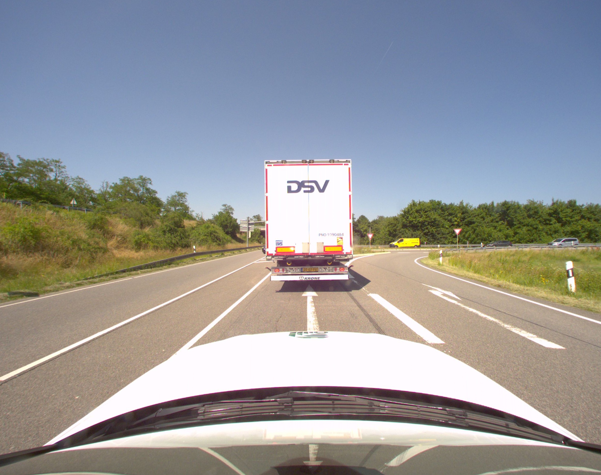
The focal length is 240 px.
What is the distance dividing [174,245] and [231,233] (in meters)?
47.9

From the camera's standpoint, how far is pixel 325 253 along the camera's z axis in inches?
278

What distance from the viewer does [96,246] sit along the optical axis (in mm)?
16549

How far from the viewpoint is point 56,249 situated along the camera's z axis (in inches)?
580

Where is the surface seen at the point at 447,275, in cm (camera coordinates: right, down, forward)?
(668, 172, 1069)

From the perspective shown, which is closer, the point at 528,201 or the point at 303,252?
the point at 303,252

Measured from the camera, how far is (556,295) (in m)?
6.49

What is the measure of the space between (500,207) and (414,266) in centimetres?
5440

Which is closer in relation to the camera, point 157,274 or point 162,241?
point 157,274

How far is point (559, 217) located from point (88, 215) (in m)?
81.0

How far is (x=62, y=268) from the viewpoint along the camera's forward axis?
13.3 metres

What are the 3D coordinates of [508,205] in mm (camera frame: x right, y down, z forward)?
(45970, -6960, 51923)

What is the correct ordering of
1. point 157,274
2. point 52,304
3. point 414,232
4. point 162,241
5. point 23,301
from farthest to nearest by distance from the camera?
point 414,232, point 162,241, point 157,274, point 23,301, point 52,304

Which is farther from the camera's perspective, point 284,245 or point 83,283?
point 83,283

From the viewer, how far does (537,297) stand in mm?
6435

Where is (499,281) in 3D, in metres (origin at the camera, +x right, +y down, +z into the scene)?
(7.74, 1.68, 9.13)

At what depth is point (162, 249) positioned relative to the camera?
981 inches

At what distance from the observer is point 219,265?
53.7ft

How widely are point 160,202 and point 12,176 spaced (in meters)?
43.2

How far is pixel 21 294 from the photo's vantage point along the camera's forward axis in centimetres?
732

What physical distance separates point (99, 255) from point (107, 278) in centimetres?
821

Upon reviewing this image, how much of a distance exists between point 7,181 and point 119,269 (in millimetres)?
27798

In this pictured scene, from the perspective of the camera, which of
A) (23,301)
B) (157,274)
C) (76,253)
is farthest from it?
(76,253)
